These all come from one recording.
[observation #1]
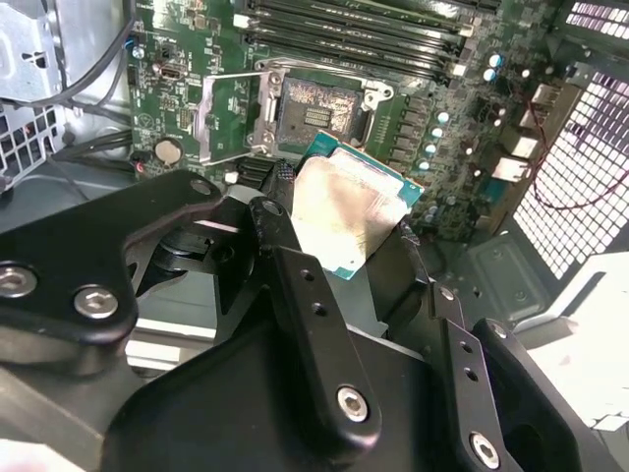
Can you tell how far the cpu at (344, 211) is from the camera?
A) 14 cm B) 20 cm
A)
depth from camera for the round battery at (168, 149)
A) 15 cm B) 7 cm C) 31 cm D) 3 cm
C)
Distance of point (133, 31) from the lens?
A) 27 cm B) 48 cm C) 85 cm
A)
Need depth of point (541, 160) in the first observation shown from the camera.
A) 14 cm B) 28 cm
B)
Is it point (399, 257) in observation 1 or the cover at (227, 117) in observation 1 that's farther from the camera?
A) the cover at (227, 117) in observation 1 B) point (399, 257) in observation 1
A)
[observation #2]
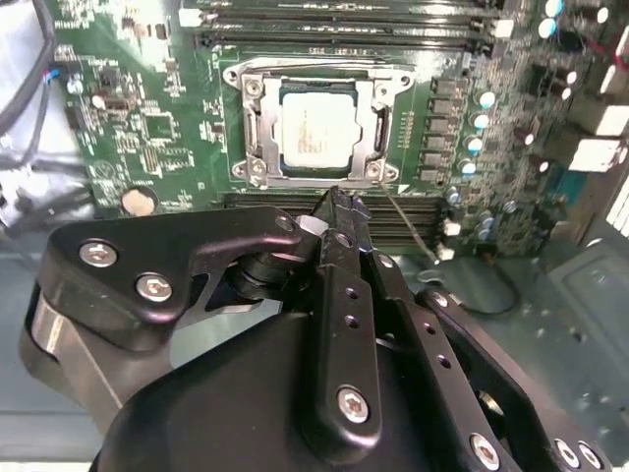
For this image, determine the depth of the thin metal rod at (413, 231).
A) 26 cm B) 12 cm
A)
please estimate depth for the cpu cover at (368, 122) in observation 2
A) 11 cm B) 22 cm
B)
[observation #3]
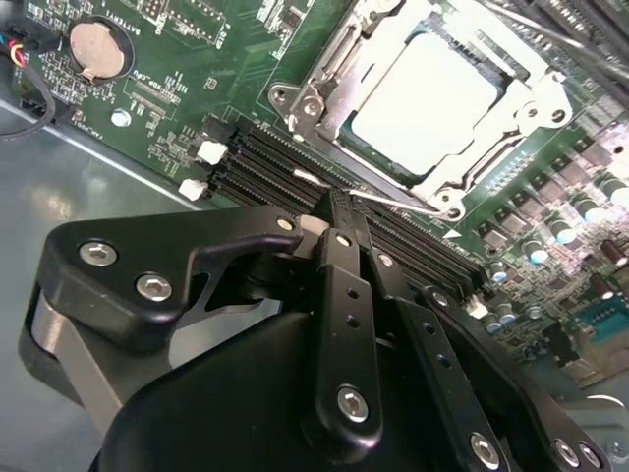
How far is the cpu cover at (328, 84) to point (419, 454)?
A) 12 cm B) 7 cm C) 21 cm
A)
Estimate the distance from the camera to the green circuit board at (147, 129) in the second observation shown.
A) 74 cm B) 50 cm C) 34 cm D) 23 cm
D)
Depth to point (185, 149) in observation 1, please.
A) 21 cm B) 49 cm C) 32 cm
C)
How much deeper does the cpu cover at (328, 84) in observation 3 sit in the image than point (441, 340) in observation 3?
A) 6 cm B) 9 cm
A)
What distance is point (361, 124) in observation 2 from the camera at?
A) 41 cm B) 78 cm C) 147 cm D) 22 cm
D)
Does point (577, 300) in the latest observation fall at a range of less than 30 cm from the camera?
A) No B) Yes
B)
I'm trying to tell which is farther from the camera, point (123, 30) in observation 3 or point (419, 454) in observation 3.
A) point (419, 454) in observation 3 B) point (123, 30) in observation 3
B)
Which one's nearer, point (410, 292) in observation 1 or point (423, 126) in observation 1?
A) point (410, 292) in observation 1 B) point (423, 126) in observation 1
A)
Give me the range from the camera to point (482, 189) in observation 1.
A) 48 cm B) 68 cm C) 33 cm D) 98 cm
C)
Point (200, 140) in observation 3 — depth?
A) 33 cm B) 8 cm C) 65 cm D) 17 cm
D)
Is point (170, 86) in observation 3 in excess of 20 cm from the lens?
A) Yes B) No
B)
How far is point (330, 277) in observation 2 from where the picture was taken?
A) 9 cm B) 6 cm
A)
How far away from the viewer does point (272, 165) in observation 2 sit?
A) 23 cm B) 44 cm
A)
